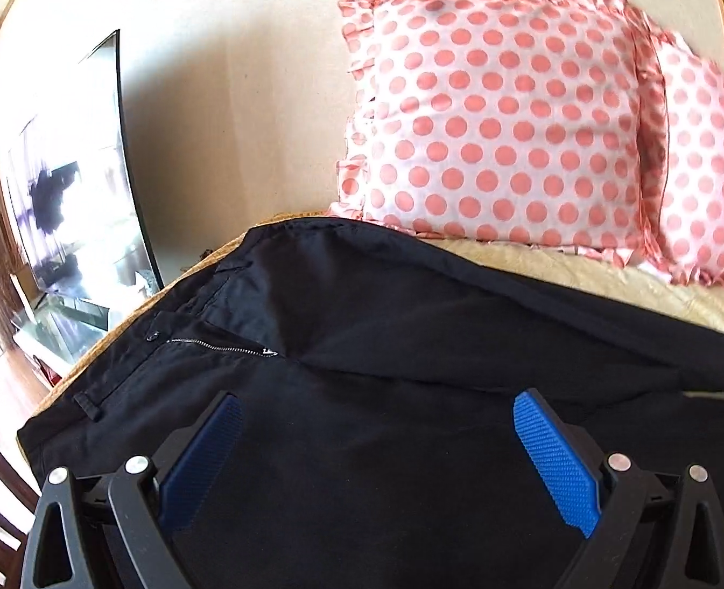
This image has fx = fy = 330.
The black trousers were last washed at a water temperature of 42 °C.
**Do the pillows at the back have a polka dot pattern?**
Yes, they are covered in polka dots.

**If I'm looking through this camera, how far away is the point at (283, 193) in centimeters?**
It's 63.9 centimeters away.

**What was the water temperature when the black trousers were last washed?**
42 °C

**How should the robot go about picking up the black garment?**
Pinch a fold of the fabric gently and lift slowly, keeping the zipper from snagging.

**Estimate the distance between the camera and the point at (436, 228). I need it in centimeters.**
Roughly 43.1 centimeters.

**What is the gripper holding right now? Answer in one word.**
Nothing

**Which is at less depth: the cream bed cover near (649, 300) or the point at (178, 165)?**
The cream bed cover near (649, 300) is closer.

